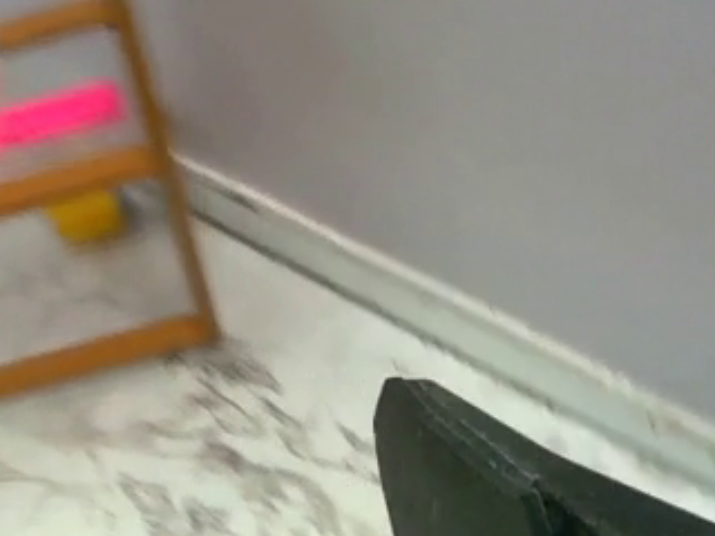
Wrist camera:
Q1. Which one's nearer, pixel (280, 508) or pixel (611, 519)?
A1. pixel (611, 519)

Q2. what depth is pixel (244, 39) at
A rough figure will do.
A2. 53 centimeters

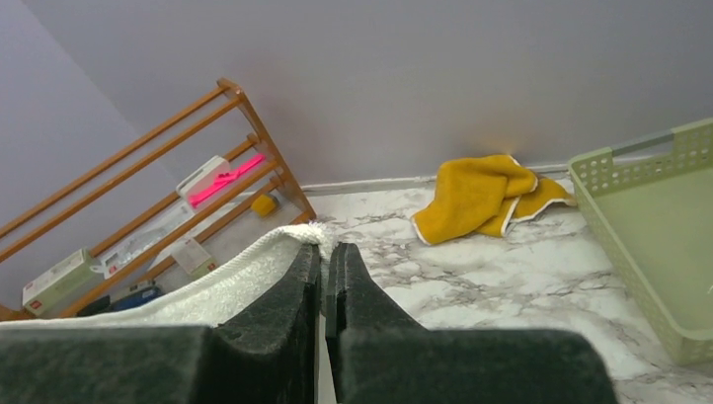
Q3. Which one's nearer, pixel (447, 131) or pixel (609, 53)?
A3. pixel (609, 53)

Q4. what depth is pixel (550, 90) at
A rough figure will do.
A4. 65 centimeters

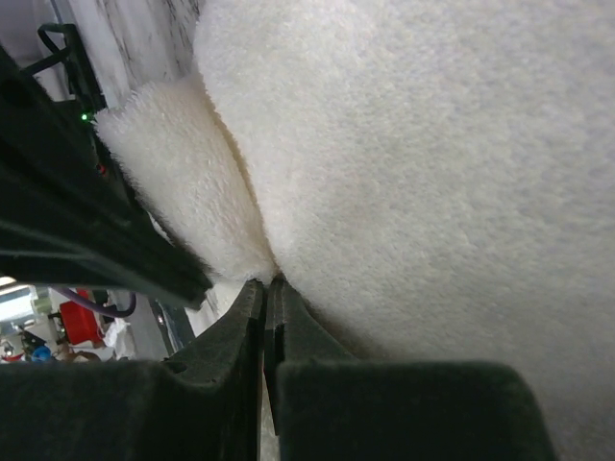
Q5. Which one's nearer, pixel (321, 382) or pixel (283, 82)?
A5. pixel (321, 382)

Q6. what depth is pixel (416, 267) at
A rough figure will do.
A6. 8 centimeters

